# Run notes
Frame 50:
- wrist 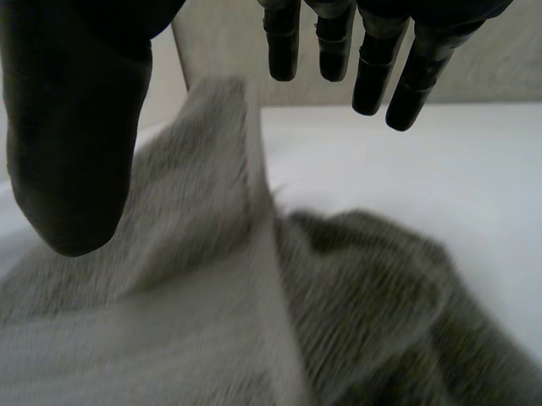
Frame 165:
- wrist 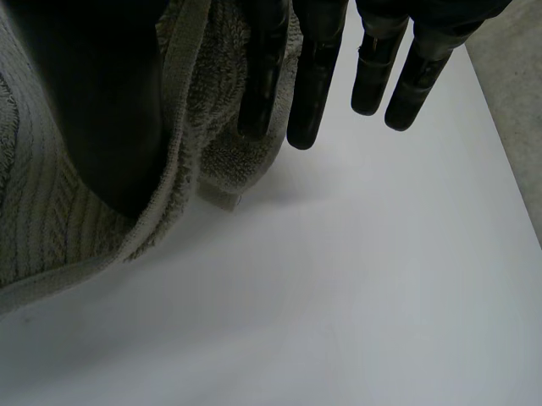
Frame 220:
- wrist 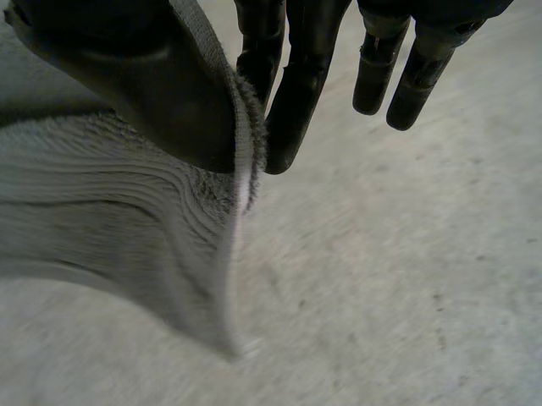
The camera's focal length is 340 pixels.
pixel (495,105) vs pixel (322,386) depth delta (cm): 14.7
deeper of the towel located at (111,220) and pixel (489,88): pixel (489,88)
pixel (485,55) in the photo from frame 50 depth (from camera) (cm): 53.8
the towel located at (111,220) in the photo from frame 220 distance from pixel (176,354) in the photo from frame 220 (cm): 24.5
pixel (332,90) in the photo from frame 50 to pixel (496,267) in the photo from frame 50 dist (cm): 54.3
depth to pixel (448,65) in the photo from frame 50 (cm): 57.3
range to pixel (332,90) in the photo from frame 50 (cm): 70.7
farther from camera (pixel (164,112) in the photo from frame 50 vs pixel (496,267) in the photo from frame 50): pixel (164,112) in the photo from frame 50
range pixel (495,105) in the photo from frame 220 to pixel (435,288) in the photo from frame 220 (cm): 41.4
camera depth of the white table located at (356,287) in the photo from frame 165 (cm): 31.7
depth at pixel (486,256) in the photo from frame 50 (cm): 25.5
